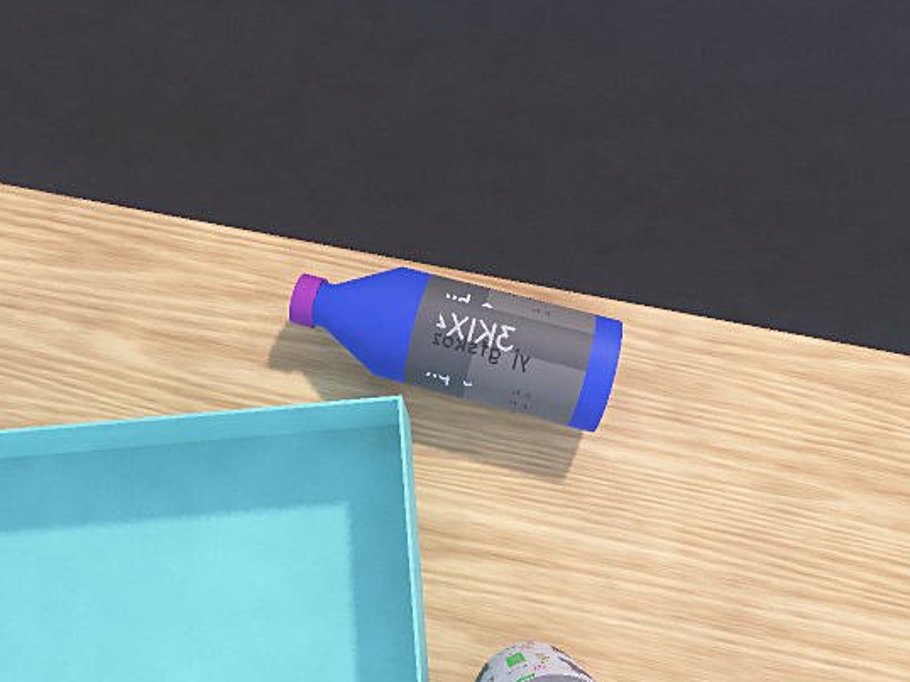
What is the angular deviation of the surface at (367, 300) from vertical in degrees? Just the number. 61
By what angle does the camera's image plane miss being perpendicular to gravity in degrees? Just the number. 15
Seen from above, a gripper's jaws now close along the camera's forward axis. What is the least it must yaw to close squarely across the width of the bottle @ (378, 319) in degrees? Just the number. 15
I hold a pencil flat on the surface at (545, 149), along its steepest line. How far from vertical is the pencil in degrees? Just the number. 0
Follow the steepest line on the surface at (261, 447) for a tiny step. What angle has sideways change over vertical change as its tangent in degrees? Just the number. 90
